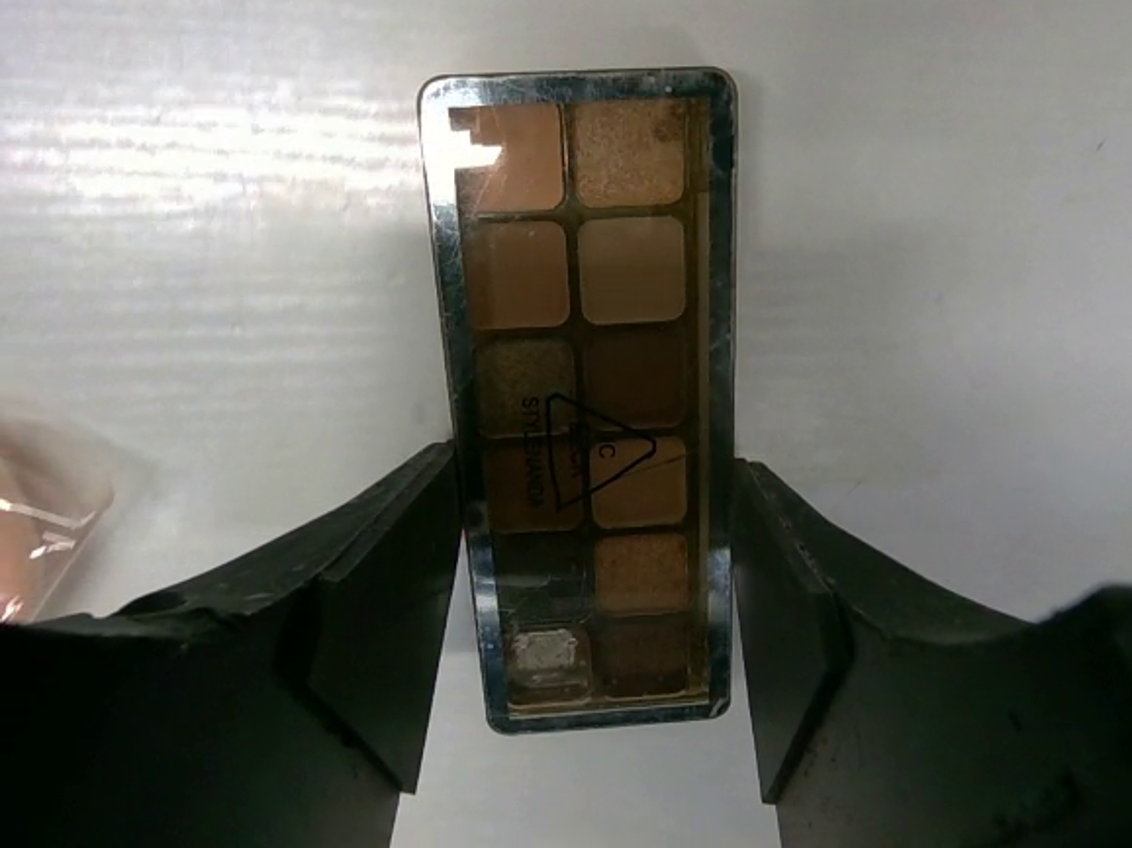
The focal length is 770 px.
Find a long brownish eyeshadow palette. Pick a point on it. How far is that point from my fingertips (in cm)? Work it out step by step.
Where the fingertips would meet: pixel (595, 471), depth ~ 14.9 cm
Long brownish eyeshadow palette: pixel (580, 190), depth ~ 13.1 cm
Ahead = object depth - fingertip depth = 13.1 - 14.9 = -1.8 cm
Right of the fingertips ~ -0.2 cm
Down from the fingertips ~ -5.0 cm
Total distance = sqrt(ahead**2 + right**2 + down**2) = sqrt((-1.8)**2 + (-0.2)**2 + (-5.0)**2) = 5.3 cm
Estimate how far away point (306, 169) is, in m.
0.133
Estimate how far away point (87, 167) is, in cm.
12.9
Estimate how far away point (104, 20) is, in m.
0.123
